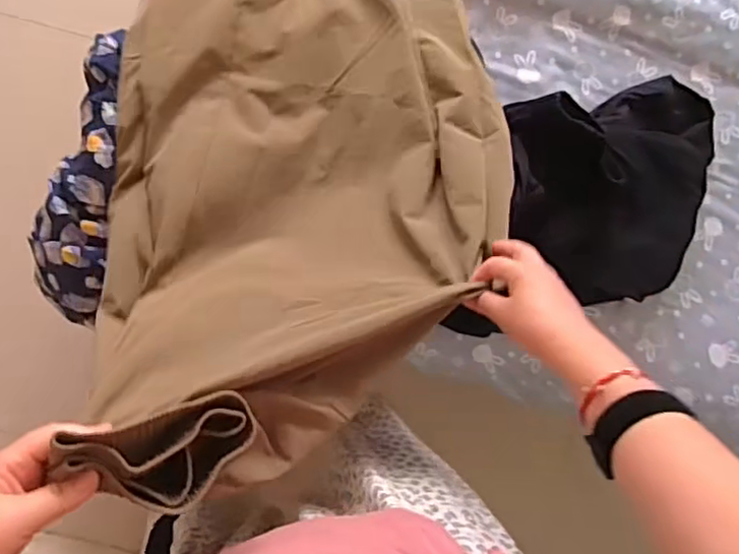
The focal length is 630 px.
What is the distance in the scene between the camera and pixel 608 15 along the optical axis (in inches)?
35.10

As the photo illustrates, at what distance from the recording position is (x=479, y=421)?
1.488 m

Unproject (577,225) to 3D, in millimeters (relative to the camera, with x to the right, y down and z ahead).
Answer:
(246, -67, 816)

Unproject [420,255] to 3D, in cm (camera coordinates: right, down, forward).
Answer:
(4.9, -2.5, 67.8)

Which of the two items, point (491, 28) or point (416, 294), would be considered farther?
point (491, 28)

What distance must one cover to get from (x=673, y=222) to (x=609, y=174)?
0.137 meters

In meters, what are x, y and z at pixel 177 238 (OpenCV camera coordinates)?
(-0.214, -0.044, 0.673)

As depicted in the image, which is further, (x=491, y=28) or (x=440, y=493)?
(x=491, y=28)

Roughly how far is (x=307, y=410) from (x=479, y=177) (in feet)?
1.054

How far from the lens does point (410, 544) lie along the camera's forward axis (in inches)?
18.03

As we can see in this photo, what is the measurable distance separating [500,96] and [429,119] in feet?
0.522

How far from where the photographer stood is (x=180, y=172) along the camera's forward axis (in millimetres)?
682

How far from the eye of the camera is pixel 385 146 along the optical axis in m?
0.737

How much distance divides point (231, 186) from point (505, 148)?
313mm

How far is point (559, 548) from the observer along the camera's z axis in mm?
1411

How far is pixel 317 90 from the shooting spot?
2.433ft

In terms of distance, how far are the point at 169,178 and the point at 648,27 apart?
67.5cm

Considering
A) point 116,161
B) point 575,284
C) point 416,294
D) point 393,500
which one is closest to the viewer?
point 393,500

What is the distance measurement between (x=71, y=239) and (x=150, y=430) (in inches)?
16.81

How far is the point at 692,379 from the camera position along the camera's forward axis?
37.36 inches

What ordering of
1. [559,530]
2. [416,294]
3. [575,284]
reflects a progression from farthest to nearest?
[559,530]
[575,284]
[416,294]

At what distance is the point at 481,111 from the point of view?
74.3cm

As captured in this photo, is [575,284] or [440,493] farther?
[575,284]
